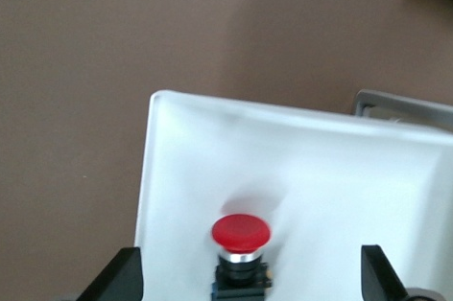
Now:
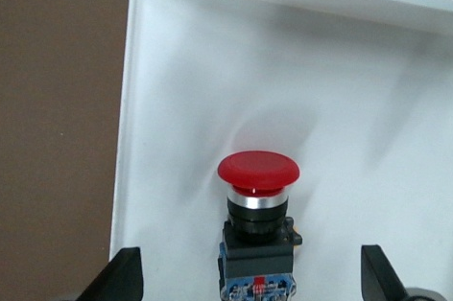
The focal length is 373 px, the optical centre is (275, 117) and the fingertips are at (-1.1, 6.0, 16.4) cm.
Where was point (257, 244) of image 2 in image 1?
[239, 286]
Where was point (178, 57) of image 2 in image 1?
[183, 149]
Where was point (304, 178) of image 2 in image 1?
[276, 235]
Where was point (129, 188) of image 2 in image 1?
[144, 240]
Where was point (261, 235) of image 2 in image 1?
[242, 280]
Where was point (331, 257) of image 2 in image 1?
[294, 295]
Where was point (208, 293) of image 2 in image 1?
out of view
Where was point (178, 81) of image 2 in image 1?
[183, 166]
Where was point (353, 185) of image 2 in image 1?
[313, 240]
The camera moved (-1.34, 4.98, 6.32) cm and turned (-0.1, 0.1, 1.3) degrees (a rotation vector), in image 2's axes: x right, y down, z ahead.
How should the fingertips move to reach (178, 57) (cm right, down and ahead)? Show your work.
Same point in image 1: (183, 149)
Lens distortion: small
Without the rotation = (183, 149) rotated by (0.1, -0.1, -1.3) degrees = (183, 150)
Disparity in y = 150 - 57 = 93 px
Pixels from centre = 150 - 117 = 33 px
Depth = (focal length * move down - pixels from centre * move ahead) / disparity = (373 * 4.98 - 33 * 6.32) / 93 = (1857.54 - 208.56) / 93 = 1648.98 / 93 = 17.7 cm
Right of the camera = (x - centre x) * depth / focal length = (178 - 275) * 17.7 / 373 = -4.6 cm
Down from the camera = (y - centre y) * depth / focal length = (57 - 117) * 17.7 / 373 = -2.8 cm
Offset = (right, down, depth) - fingertips = (-4.6, -2.8, 17.7) - (-1.1, 6.0, 16.4) = (-3.5, -8.8, 1.3) cm
Would the fingertips close on that exact spot? no
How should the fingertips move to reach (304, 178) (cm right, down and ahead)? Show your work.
Same point in image 1: (276, 235)
Lens distortion: small
Without the rotation = (276, 235) rotated by (0.1, -0.1, -1.3) degrees = (278, 234)
Disparity in y = 234 - 178 = 56 px
Pixels from centre = 234 - 117 = 117 px
Depth = (focal length * move down - pixels from centre * move ahead) / disparity = (373 * 4.98 - 117 * 6.32) / 56 = (1857.54 - 739.44) / 56 = 1118.1 / 56 = 20.0 cm
Right of the camera = (x - centre x) * depth / focal length = (304 - 275) * 20.0 / 373 = 1.6 cm
Down from the camera = (y - centre y) * depth / focal length = (178 - 117) * 20.0 / 373 = 3.3 cm
Offset = (right, down, depth) - fingertips = (1.6, 3.3, 20.0) - (-1.1, 6.0, 16.4) = (2.7, -2.7, 3.6) cm
Would the fingertips close on that exact spot? no
